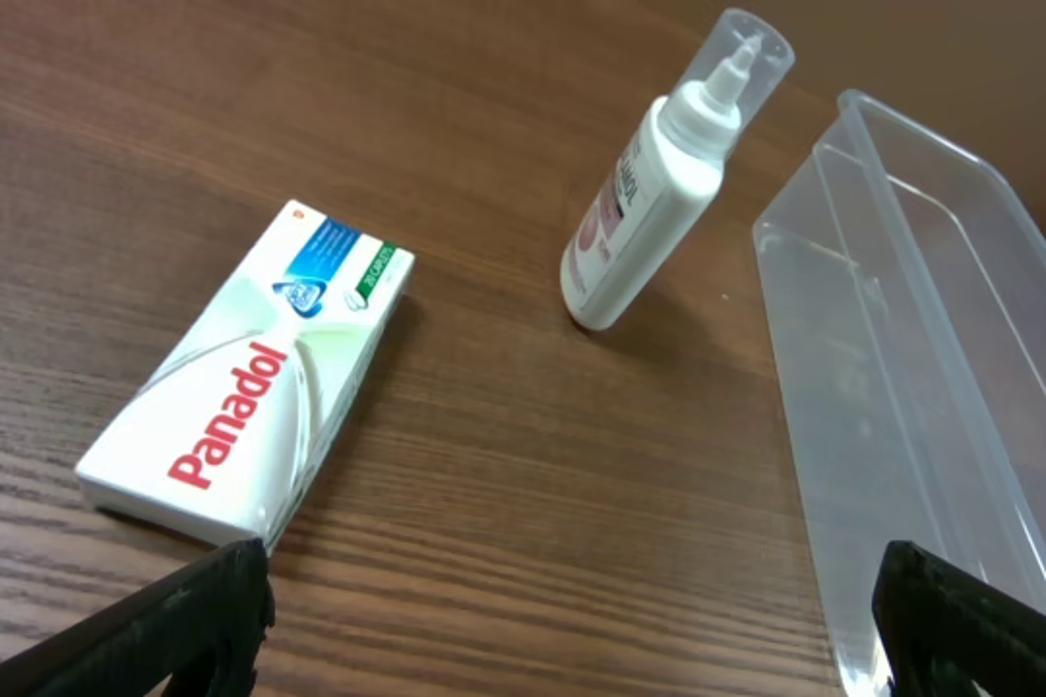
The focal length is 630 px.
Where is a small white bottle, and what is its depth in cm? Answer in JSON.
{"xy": [663, 182], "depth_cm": 23.3}
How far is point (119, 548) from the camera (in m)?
0.175
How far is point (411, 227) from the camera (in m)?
0.290
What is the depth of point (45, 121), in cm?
24.0
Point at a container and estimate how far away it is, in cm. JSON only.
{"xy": [955, 380], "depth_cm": 23.2}
